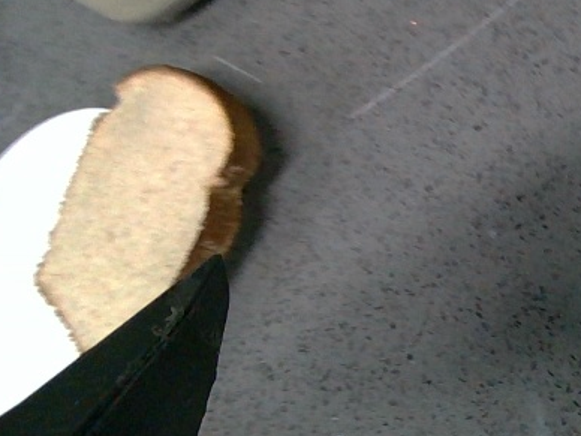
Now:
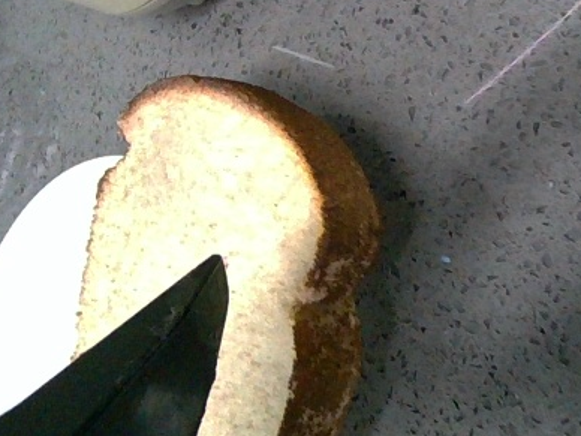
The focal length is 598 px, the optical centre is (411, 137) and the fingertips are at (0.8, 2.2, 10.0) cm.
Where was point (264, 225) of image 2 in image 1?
[198, 148]
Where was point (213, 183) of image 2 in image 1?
[171, 125]
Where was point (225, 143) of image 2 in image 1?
[181, 104]
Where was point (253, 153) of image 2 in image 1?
[198, 111]
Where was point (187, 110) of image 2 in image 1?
[161, 84]
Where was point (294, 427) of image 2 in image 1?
[200, 247]
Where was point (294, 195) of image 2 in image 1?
[218, 133]
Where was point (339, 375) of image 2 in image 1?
[227, 226]
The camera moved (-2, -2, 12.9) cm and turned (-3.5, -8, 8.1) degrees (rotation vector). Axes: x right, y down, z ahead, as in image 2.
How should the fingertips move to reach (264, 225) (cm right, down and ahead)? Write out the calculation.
Match in image 1: (198, 148)
Lens distortion: small
With the camera's turn undone = (198, 148) rotated by (3.5, 8, -8.1) degrees = (289, 135)
Parallax in y = 135 − 225 = -90 px
Pixels from centre = 135 − 137 = -2 px
Depth = (focal length × move down − pixels from centre × move ahead) ÷ parallax = (598 × (-2) − (-2) × 12.9) ÷ (-90) = (-1196 − (-25.8)) ÷ (-90) = -1170.2 ÷ (-90) = 13.0 cm
Right of the camera = (x − centre x) × depth ÷ focal length = (264 − 411) × 13.0 ÷ 598 = -3.2 cm
Down from the camera = (y − centre y) × depth ÷ focal length = (225 − 137) × 13.0 ÷ 598 = 1.9 cm
Offset = (right, down, depth) − fingertips = (-3.2, 1.9, 13.0) − (0.8, 2.2, 10.0) = (-4.0, -0.3, 3.0) cm
Would closing now pinch that exact spot? no
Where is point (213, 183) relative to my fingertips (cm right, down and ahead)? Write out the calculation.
Match in image 1: (171, 125)
Lens distortion: small
With the camera's turn undone = (171, 125) rotated by (3.5, 8, -8.1) degrees = (261, 117)
Parallax in y = 117 − 183 = -66 px
Pixels from centre = 117 − 137 = -20 px
Depth = (focal length × move down − pixels from centre × move ahead) ÷ parallax = (598 × (-2) − (-20) × 12.9) ÷ (-66) = (-1196 − (-258)) ÷ (-66) = -938 ÷ (-66) = 14.2 cm
Right of the camera = (x − centre x) × depth ÷ focal length = (213 − 411) × 14.2 ÷ 598 = -4.7 cm
Down from the camera = (y − centre y) × depth ÷ focal length = (183 − 137) × 14.2 ÷ 598 = 1.1 cm
Offset = (right, down, depth) − fingertips = (-4.7, 1.1, 14.2) − (0.8, 2.2, 10.0) = (-5.5, -1.1, 4.2) cm
Would closing now pinch that exact spot? no
